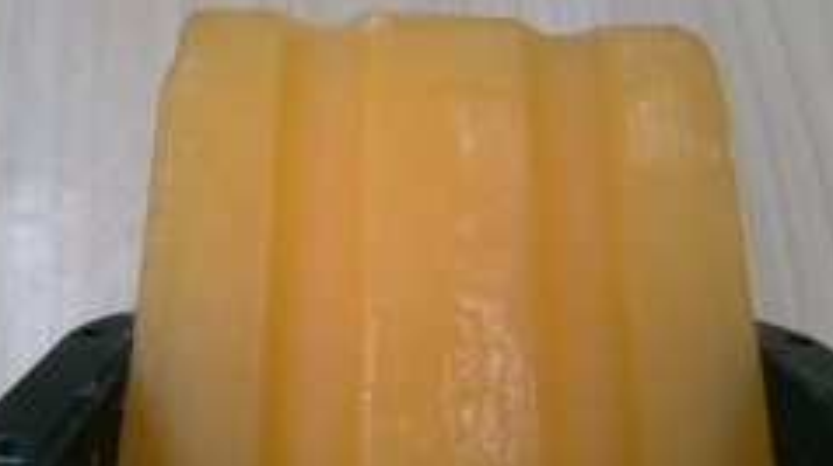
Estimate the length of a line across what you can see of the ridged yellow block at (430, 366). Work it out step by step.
Real size ≈ 6.5 cm
Edges: (134, 366), (757, 366)
Size in pixels = 757 − 134 = 623 px
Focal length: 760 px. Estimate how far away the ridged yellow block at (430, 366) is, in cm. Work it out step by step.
Distance from the camera = focal length × real size ÷ size in pixels = 760 × 6.5 ÷ 623 = 7.9 cm
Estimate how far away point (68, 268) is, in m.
0.211
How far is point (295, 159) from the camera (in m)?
0.085
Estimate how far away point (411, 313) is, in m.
0.079
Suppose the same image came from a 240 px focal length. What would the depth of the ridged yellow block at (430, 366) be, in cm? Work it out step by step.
Distance from the camera = focal length × real size ÷ size in pixels = 240 × 6.5 ÷ 623 = 2.5 cm
